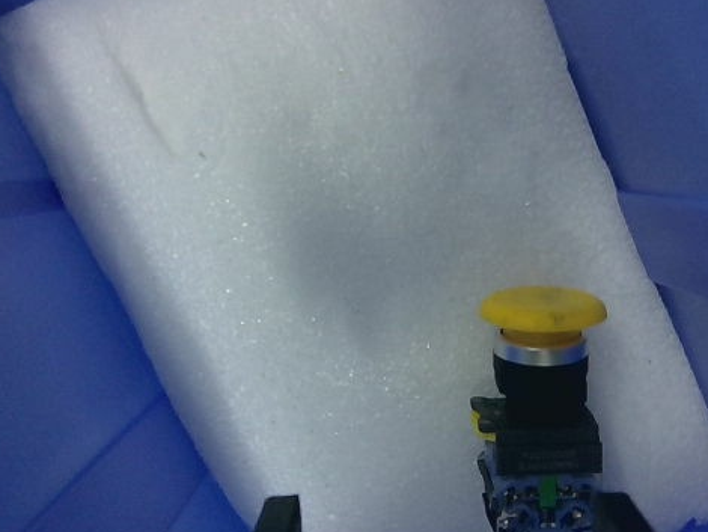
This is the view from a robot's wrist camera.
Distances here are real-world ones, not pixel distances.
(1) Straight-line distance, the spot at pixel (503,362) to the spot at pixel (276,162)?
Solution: It comes to 99 millimetres.
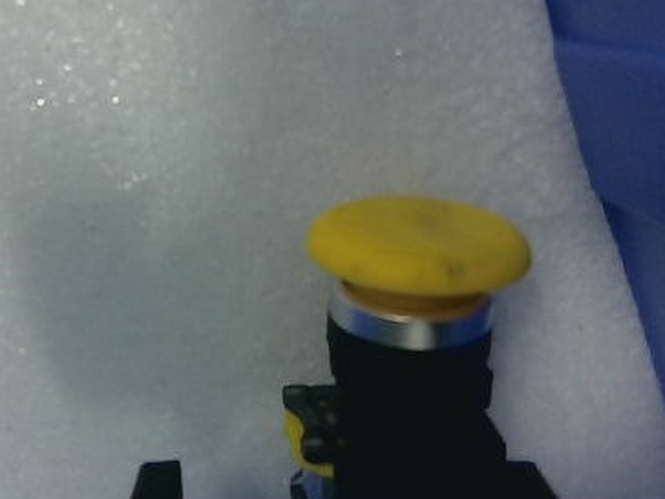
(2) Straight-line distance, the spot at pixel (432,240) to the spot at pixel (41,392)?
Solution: It comes to 85 millimetres.
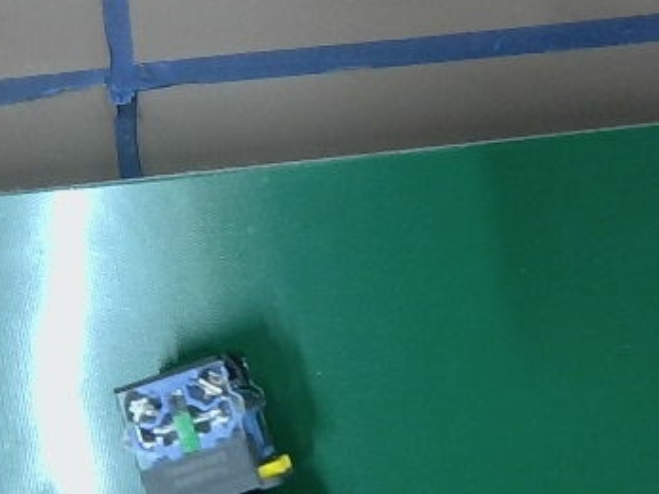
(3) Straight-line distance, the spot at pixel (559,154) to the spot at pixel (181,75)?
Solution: It comes to 156 millimetres.
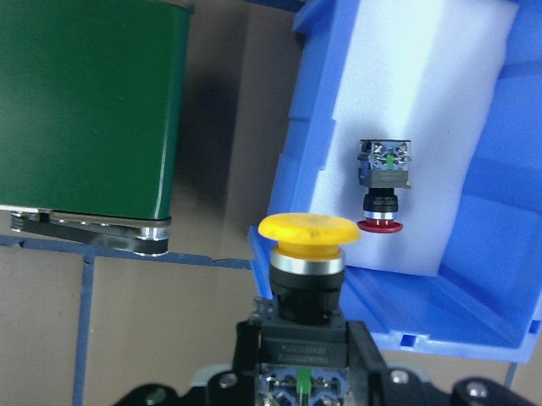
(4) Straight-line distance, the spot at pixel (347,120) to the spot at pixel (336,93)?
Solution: It comes to 121 millimetres.
